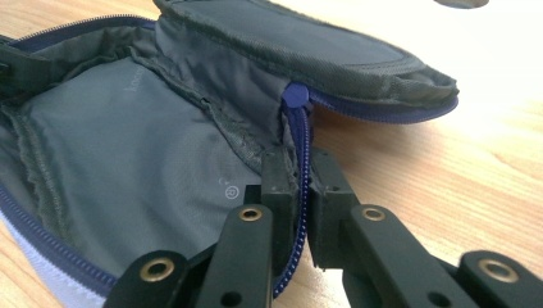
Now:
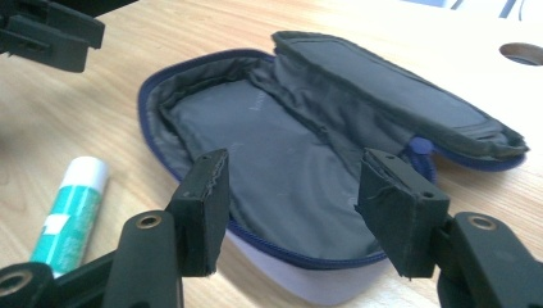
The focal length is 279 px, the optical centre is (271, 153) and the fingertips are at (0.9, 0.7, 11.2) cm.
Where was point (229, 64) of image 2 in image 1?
[99, 39]
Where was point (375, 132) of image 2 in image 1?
[252, 90]
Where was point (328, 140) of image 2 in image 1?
[210, 114]
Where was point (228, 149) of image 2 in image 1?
[81, 145]
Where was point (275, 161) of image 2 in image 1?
[140, 151]
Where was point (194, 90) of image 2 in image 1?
[61, 80]
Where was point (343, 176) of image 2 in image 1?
[226, 159]
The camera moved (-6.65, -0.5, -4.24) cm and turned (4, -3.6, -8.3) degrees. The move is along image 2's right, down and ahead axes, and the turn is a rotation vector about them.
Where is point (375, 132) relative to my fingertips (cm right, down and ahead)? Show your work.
Match in image 1: (252, 90)
Lens distortion: small
Corrected for the turn = (252, 90) rotated by (-4, 3.6, 8.3) degrees = (277, 109)
Disparity in x = 277 − 375 = -98 px
Pixels from centre = 277 − 271 = 6 px
Depth = (focal length × move right − pixels from centre × move ahead) ÷ disparity = (279 × (-6.65) − 6 × (-4.24)) ÷ (-98) = (-1855.35 − (-25.44)) ÷ (-98) = -1829.91 ÷ (-98) = 18.7 cm
Right of the camera = (x − centre x) × depth ÷ focal length = (375 − 271) × 18.7 ÷ 279 = 7.0 cm
Down from the camera = (y − centre y) × depth ÷ focal length = (132 − 153) × 18.7 ÷ 279 = -1.4 cm
From the fingertips = (right, down, depth) − fingertips = (7.0, -1.4, 18.7) − (0.9, 0.7, 11.2) = (6.1, -2.1, 7.5) cm
Would closing now pinch that exact spot? no
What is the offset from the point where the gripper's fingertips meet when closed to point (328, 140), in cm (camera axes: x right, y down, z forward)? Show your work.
Match in image 1: (210, 114)
Lens distortion: small
Corrected for the turn = (210, 114) rotated by (-4, 3.6, 8.3) degrees = (233, 127)
Disparity in x = 233 − 328 = -95 px
Pixels from centre = 233 − 271 = -38 px
Depth = (focal length × move right − pixels from centre × move ahead) ÷ disparity = (279 × (-6.65) − (-38) × (-4.24)) ÷ (-95) = (-1855.35 − 161.12) ÷ (-95) = -2016.47 ÷ (-95) = 21.2 cm
Right of the camera = (x − centre x) × depth ÷ focal length = (328 − 271) × 21.2 ÷ 279 = 4.3 cm
Down from the camera = (y − centre y) × depth ÷ focal length = (140 − 153) × 21.2 ÷ 279 = -1.0 cm
From the fingertips = (right, down, depth) − fingertips = (4.3, -1.0, 21.2) − (0.9, 0.7, 11.2) = (3.4, -1.7, 10.0) cm
Would closing now pinch that exact spot? no
